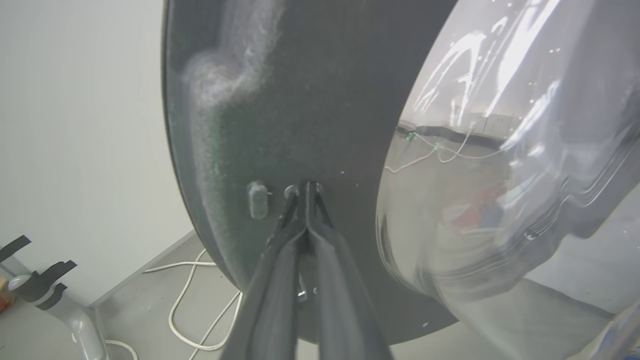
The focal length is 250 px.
From the lens, the point at x=164, y=343 is about 61.1 centimetres away.
Measured point to point, the point at x=73, y=293 and the point at x=106, y=260 are 10.0 centimetres apart.
The photo places the point at x=106, y=326 at a depth of 67.0 centimetres.
The point at x=73, y=293 is more remote from the camera than the point at x=440, y=344 by 9.7 centimetres.
